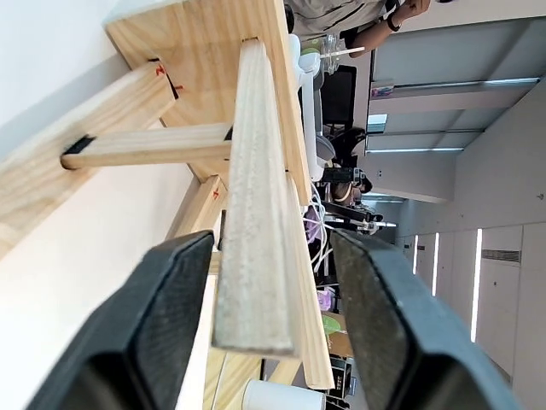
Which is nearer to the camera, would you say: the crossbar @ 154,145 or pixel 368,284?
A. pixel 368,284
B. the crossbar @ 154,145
A
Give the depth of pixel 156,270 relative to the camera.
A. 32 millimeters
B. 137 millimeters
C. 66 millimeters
C
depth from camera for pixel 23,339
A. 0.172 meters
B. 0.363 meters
A
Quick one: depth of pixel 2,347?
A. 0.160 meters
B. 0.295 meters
A
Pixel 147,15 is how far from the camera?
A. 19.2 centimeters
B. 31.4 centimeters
A
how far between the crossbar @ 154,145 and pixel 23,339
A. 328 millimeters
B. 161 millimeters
B
